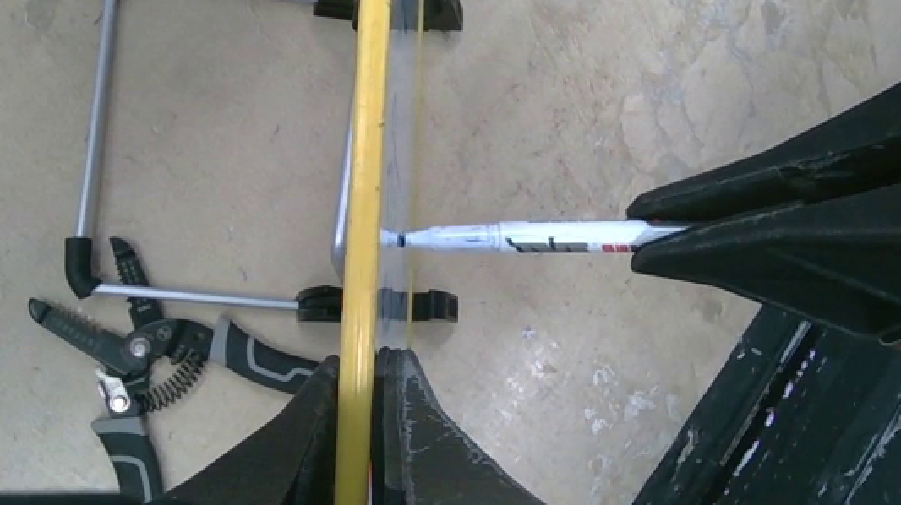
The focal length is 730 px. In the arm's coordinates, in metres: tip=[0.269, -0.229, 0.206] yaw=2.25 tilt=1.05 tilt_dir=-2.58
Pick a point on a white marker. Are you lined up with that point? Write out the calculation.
White marker: pixel (511, 237)
Where the gripper would land if lowered straight down: (301, 377)
Offset right in the image ≈ 0.052 m
Offset up in the image ≈ 0.040 m
Image right, in the arm's axes = (cos(yaw), sin(yaw)) = (cos(2.25), sin(2.25)) = (-0.628, 0.778)
Image up, in the arm's axes = (-sin(yaw), cos(yaw)) = (-0.778, -0.628)
Move = offset right × image right + offset up × image up = 0.052 × (-0.628, 0.778) + 0.040 × (-0.778, -0.628) = (-0.064, 0.015) m
Target = tip + move = (0.269, -0.229) + (-0.064, 0.015) = (0.205, -0.214) m
Length of the move = √((-0.064)² + 0.015²) = 0.066 m
Lined up (within 0.02 m)? 0.066 ≥ 0.02, so no
